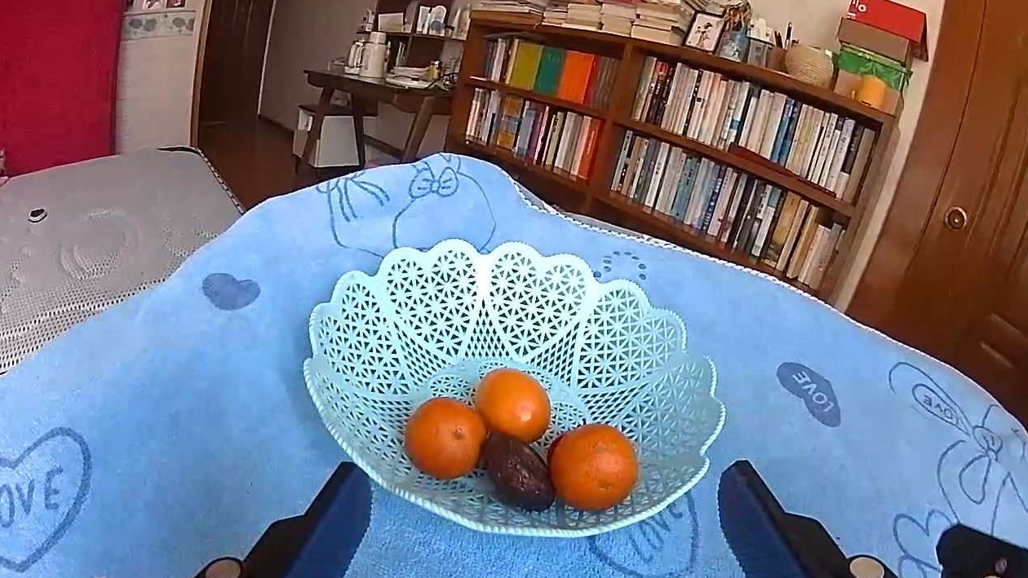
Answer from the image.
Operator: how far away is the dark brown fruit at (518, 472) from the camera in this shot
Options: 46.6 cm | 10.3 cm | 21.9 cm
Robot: 21.9 cm
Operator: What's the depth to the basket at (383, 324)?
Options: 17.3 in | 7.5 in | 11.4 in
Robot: 11.4 in
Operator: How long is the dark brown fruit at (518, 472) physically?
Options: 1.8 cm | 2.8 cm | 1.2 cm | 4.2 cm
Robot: 4.2 cm
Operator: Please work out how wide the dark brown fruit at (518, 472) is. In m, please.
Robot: 0.026 m
